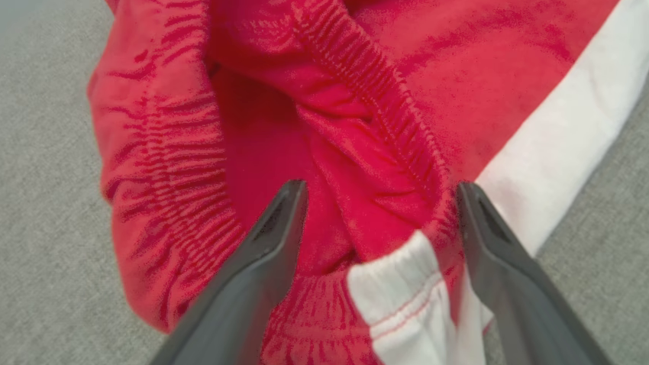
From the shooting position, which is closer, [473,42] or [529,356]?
[529,356]

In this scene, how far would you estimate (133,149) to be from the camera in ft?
0.330

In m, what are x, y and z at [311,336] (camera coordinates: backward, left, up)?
(-0.092, 0.003, -0.037)

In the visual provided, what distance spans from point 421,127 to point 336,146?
0.107 ft

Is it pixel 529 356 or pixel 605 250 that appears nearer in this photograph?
pixel 529 356

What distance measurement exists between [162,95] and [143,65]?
13mm

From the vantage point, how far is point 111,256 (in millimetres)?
147

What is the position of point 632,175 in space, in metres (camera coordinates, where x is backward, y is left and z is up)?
(-0.109, -0.100, 0.002)

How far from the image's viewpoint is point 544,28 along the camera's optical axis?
0.413 feet

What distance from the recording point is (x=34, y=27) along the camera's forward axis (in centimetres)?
27.1

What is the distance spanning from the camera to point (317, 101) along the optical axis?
133 mm

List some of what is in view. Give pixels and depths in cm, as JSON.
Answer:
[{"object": "elastic waistband", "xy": [370, 101], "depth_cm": 12.4}]

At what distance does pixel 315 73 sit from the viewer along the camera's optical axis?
13.0 cm

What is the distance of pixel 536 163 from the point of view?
0.113m

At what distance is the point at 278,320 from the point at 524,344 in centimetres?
5.8

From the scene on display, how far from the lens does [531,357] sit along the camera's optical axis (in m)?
0.060

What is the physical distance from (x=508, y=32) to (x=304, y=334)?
0.402 feet
